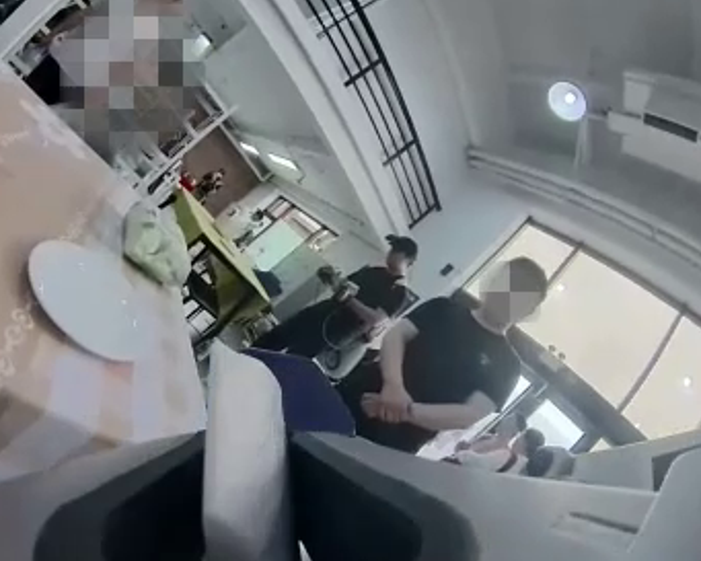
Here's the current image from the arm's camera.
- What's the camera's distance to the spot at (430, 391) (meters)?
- 1.0 m
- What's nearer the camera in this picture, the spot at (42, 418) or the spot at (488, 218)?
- the spot at (42, 418)
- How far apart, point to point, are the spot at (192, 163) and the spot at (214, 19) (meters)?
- 2.4 m
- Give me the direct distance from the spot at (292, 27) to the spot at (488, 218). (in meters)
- 3.8 m
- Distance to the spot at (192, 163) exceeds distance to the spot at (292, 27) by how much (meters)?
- 2.0 m
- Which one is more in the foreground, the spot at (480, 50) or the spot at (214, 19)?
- the spot at (214, 19)
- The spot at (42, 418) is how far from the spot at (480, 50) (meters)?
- 5.5 m
